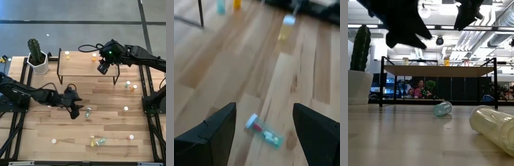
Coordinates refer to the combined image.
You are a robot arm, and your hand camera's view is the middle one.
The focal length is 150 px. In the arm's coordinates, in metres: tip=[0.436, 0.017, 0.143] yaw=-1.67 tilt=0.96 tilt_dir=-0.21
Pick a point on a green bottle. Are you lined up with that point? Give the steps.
Green bottle: at (264, 131)
Spot straight below the gripper: (245, 151)
Offset right in the picture ~ 0.031 m
Offset up in the picture ~ 0.031 m
Picture right, in the arm's axes = (cos(yaw), sin(yaw)) = (cos(-1.67), sin(-1.67)) = (-0.099, -0.995)
Picture up, in the arm's axes = (-sin(yaw), cos(yaw)) = (0.995, -0.099)
Move = offset right * picture right + offset up * picture up = 0.031 * (-0.099, -0.995) + 0.031 * (0.995, -0.099) = (0.028, -0.034) m
Target = tip + move = (0.436, 0.017) + (0.028, -0.034) = (0.464, -0.017) m
Distance to move = sqrt(0.028**2 + (-0.034)**2) = 0.044 m
Lined up (within 0.02 m)? 0.044 >= 0.02, so no
